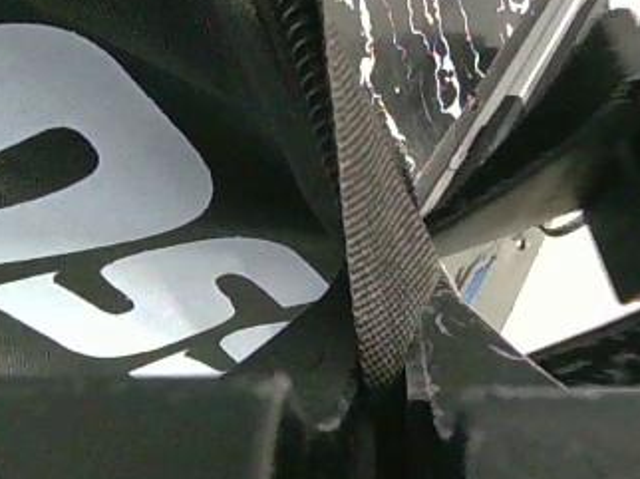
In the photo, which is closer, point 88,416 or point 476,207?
point 88,416

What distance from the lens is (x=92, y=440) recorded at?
3.4cm

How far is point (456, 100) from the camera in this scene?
43.8 cm

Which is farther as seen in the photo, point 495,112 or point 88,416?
point 495,112

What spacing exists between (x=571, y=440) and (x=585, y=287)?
67.5cm

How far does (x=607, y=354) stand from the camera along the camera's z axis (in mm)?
200

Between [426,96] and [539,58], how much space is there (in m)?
0.158

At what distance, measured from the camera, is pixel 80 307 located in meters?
0.241

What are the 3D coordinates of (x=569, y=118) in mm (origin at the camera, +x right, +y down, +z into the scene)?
(67, -32, 201)

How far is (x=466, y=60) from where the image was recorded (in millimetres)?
439

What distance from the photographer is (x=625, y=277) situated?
0.242m

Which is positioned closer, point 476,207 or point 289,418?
point 289,418

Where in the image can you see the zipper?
(287,6)

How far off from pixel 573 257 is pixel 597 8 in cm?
20.5

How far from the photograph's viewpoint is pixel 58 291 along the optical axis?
237 mm

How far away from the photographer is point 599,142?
20.7cm

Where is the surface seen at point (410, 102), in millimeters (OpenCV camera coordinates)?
(47, -72, 397)
